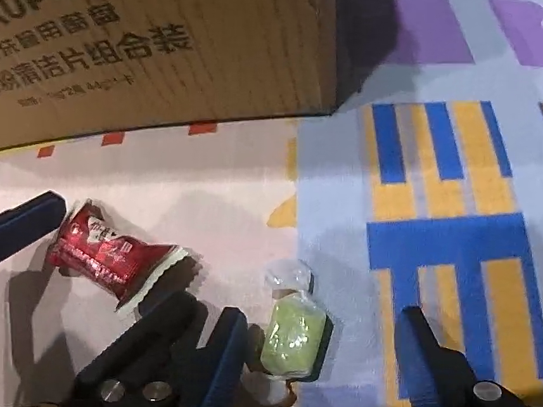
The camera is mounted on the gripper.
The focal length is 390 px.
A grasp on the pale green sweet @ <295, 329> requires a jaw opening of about 2 cm.
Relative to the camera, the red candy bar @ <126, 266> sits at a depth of 12 cm.
